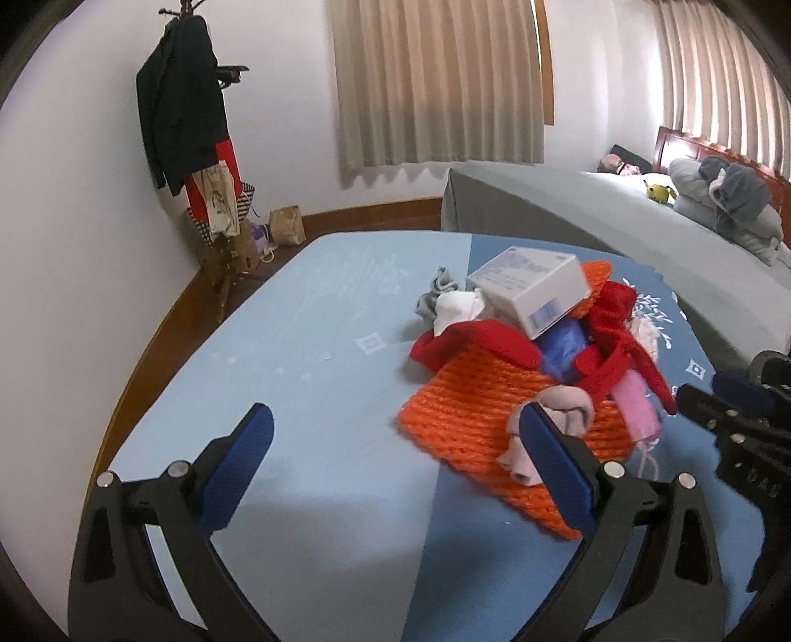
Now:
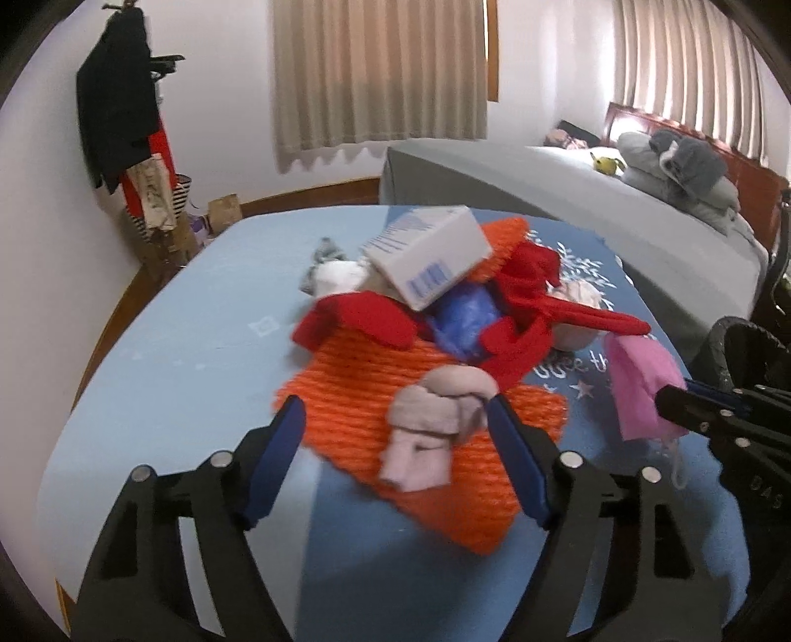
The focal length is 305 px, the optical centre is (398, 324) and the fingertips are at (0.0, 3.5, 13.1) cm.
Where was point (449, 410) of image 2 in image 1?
[560, 421]
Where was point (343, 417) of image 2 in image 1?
[461, 427]
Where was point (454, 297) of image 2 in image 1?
[555, 328]
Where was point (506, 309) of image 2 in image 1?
[592, 339]
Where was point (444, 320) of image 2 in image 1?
[547, 347]
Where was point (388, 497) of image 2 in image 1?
[499, 493]
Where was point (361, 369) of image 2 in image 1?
[477, 386]
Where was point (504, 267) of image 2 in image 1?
[594, 304]
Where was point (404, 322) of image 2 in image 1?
[530, 348]
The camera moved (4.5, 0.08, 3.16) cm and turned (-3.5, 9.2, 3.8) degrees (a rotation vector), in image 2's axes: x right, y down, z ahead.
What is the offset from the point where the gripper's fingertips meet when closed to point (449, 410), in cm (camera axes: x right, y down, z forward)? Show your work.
In image 1: (560, 421)
Lens distortion: too large to triangulate
Estimated depth ≈ 12.5 cm
Right of the camera ≈ 2.2 cm
Down from the camera ≈ 3.7 cm
Offset = (right, down, depth) - fingertips = (2.2, 3.7, 12.5) - (0.0, 3.5, 13.1) = (2.2, 0.2, -0.6) cm
Between the fingers? maybe
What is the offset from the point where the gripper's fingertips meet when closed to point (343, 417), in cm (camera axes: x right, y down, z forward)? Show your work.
In image 1: (461, 427)
Lens distortion: too large to triangulate
Estimated depth ≈ 15.9 cm
Right of the camera ≈ -3.0 cm
Down from the camera ≈ 5.1 cm
Offset = (right, down, depth) - fingertips = (-3.0, 5.1, 15.9) - (0.0, 3.5, 13.1) = (-3.0, 1.6, 2.8) cm
Between the fingers? no
